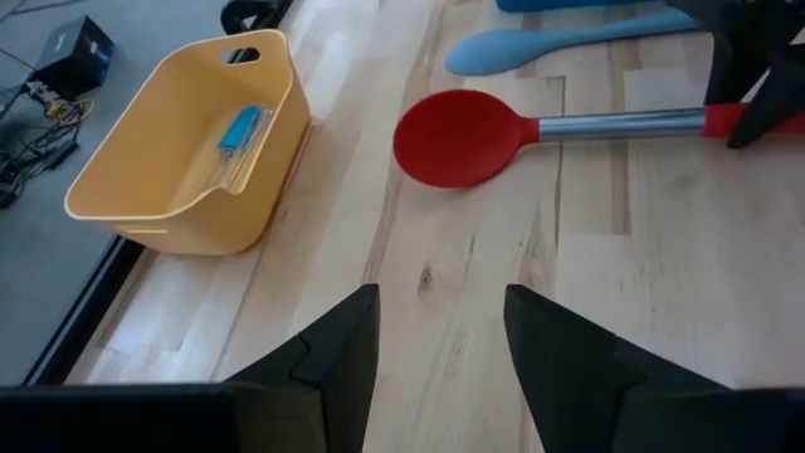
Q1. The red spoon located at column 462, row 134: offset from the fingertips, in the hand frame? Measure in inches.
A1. right: 1.2, up: 0.7, forward: 8.5

